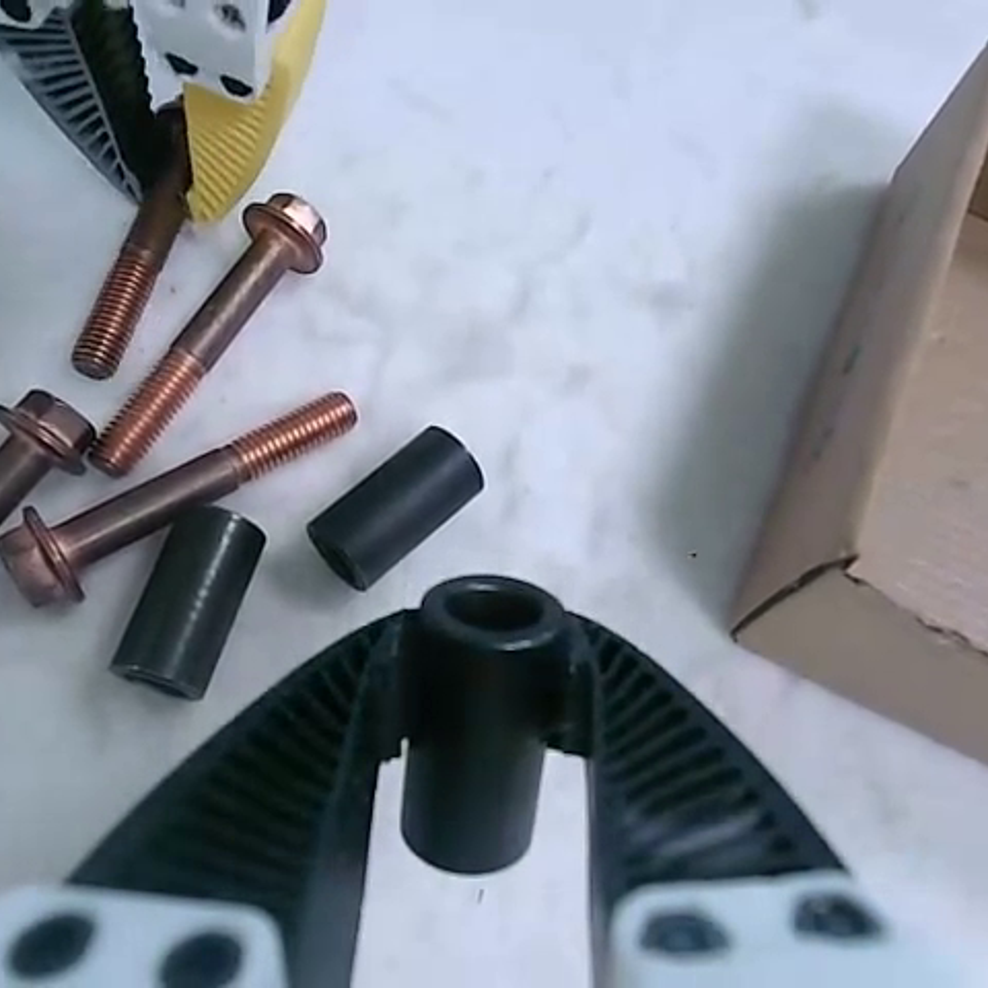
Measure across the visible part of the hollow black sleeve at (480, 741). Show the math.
Physical span ≈ 4.2 cm
Edge pixels: (475, 874), (488, 578)
Apparent span = √((488 − 475)² + (874 − 578)²) = 296 px
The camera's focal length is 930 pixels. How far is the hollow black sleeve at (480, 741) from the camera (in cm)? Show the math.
Distance = focal length × physical span ÷ apparent span = 930 × 4.2 ÷ 296 = 13.2 cm
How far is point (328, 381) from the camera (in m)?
0.213
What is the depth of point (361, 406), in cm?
21.2
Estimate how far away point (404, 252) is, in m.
0.230
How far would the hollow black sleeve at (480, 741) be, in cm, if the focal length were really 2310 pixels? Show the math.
Distance = focal length × physical span ÷ apparent span = 2310 × 4.2 ÷ 296 = 32.8 cm
